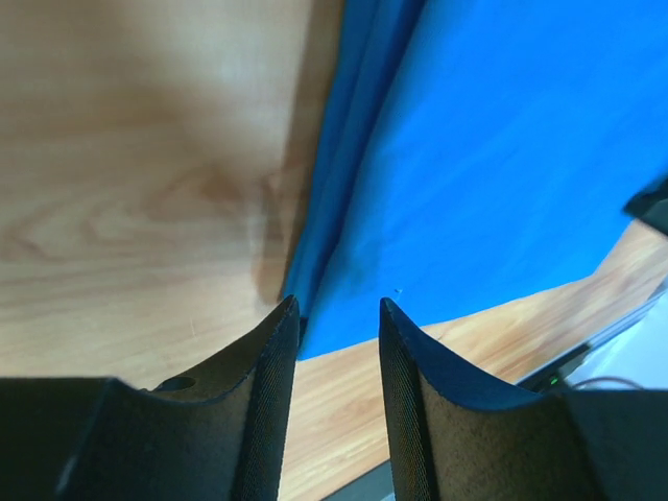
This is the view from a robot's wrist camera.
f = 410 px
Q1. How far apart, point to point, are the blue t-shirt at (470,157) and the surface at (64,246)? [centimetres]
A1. 14.0 cm

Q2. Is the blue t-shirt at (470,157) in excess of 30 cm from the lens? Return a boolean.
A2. false

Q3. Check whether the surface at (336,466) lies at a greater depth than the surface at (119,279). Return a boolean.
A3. true

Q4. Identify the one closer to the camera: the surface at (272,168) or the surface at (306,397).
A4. the surface at (272,168)

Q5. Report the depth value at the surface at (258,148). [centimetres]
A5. 13.0 cm

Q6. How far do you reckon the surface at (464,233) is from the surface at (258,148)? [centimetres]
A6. 10.6 cm

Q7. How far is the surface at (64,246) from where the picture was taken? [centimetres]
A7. 11.7 cm

